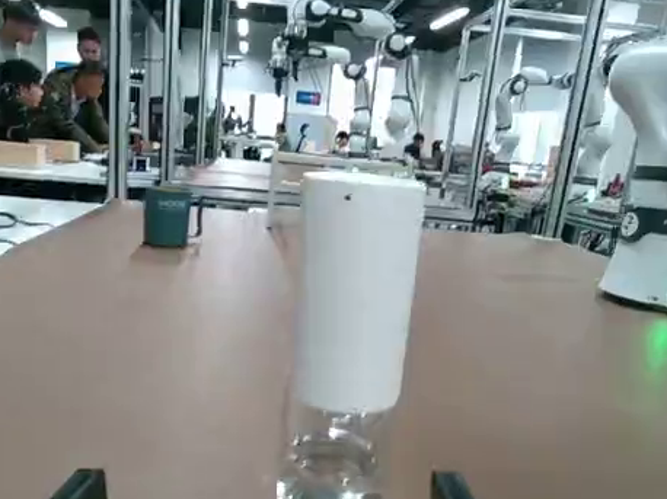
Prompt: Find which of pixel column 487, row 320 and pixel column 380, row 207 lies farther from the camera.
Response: Pixel column 487, row 320 is more distant.

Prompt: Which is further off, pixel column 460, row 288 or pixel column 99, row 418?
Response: Pixel column 460, row 288 is more distant.

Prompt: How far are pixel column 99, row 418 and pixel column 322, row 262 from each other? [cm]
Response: Roughly 22.7 centimeters.

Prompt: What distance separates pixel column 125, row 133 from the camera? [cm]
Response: I'd estimate 141.8 centimeters.

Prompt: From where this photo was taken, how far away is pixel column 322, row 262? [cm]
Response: Roughly 26.4 centimeters.

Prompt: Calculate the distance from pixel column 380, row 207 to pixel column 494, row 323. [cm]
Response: It comes to 50.5 centimeters.

